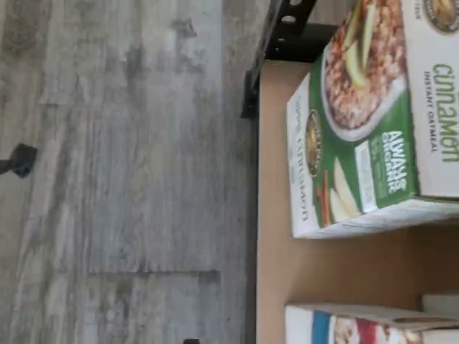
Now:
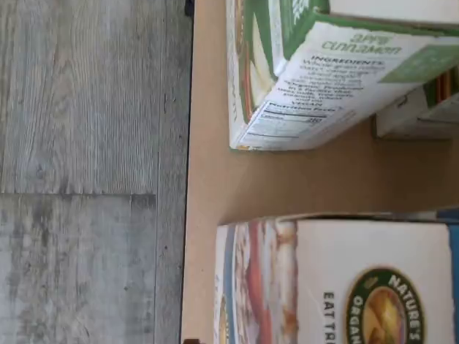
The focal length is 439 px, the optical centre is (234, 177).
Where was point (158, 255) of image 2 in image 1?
[223, 326]
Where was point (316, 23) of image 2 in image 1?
[411, 199]
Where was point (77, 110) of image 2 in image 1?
[153, 199]
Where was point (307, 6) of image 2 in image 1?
[403, 188]
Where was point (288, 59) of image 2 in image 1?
[379, 208]
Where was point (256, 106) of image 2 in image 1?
[337, 222]
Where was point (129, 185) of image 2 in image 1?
[196, 263]
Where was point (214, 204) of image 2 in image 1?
[281, 285]
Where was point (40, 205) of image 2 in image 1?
[122, 283]
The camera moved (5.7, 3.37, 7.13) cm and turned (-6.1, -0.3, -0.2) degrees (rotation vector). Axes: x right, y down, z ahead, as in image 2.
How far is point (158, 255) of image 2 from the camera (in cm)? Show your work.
Match in image 1: (223, 326)
Lens distortion: small
Without the rotation = (223, 326) rotated by (6.1, 0.3, 0.2) degrees = (225, 275)
Disparity in x = 225 - 158 = 67 px
Pixels from centre = 225 - 234 = -9 px
Depth = (focal length * move right - pixels from centre * move ahead) / disparity = (439 * 5.7 - (-9) * 7.13) / 67 = (2502.3 - (-64.17)) / 67 = 2566.47 / 67 = 38.3 cm
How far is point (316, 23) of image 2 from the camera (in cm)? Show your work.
Match in image 1: (411, 199)
Lens distortion: small
Without the rotation = (411, 199) rotated by (6.1, 0.3, 0.2) degrees = (414, 153)
Disparity in y = 153 - 23 = 130 px
Pixels from centre = 153 - 177 = -24 px
Depth = (focal length * move down - pixels from centre * move ahead) / disparity = (439 * 3.37 - (-24) * 7.13) / 130 = (1479.43 - (-171.12)) / 130 = 1650.55 / 130 = 12.7 cm
